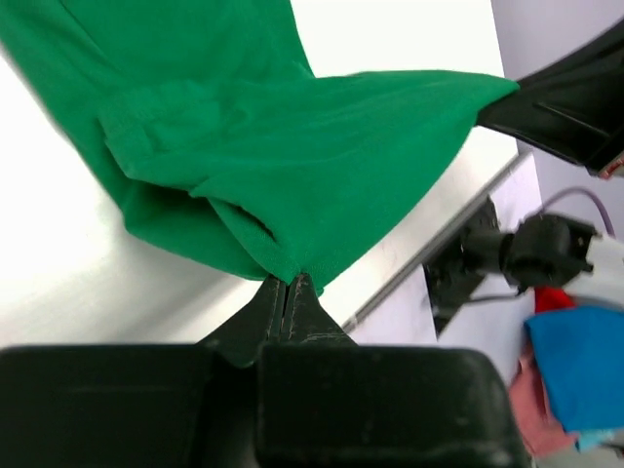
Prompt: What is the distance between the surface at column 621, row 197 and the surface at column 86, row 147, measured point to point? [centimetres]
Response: 79 centimeters

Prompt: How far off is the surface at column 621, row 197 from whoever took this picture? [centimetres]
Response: 65 centimeters

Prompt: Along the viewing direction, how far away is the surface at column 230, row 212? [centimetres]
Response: 17 centimeters

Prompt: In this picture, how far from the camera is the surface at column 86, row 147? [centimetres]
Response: 24 centimeters

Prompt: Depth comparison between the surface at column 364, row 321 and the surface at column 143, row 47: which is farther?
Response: The surface at column 364, row 321

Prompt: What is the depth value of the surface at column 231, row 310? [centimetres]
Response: 32 centimeters

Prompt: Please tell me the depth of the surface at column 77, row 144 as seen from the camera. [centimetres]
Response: 24 centimeters

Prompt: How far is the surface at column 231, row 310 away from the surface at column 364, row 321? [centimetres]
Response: 17 centimeters

